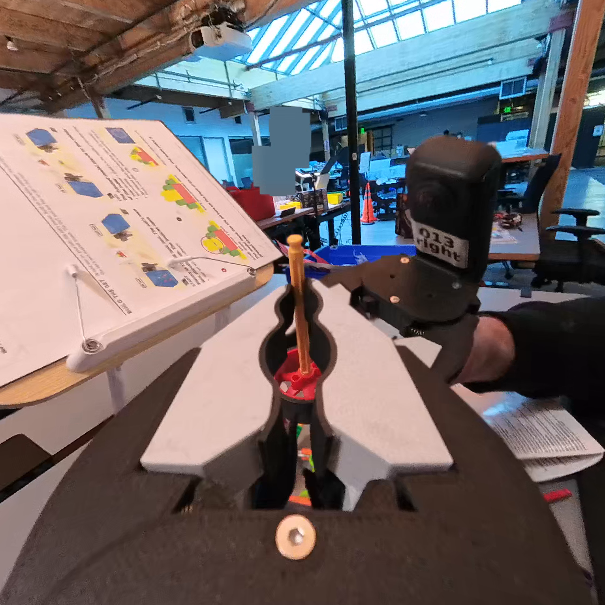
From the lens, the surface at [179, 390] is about 3.1 in away.
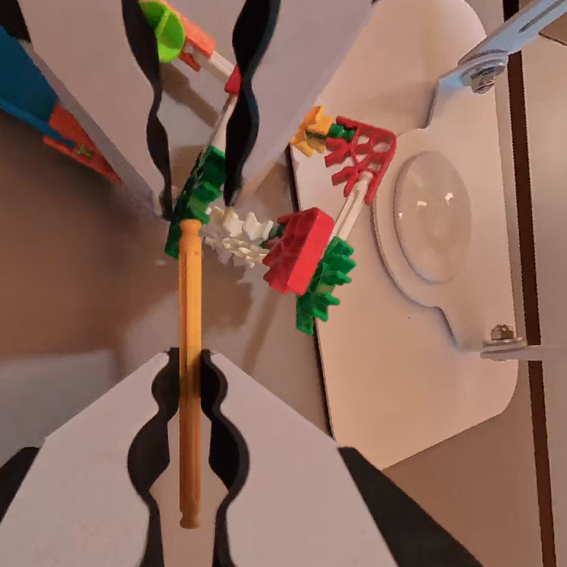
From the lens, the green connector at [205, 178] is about 5.9 in away.
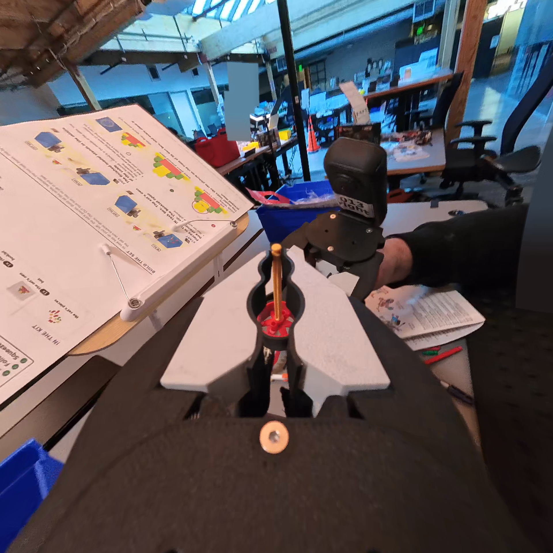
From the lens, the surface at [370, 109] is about 99.1 in away.
